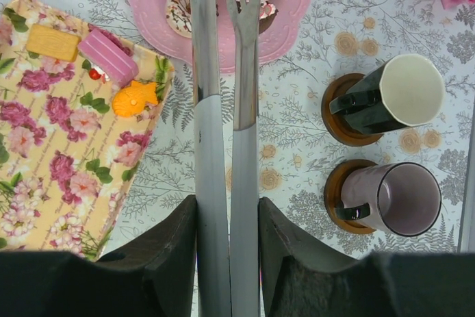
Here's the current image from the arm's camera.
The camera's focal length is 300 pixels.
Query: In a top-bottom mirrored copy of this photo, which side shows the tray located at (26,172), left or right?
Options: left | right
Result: left
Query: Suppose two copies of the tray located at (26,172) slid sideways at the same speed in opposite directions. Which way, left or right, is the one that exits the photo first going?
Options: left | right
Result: left
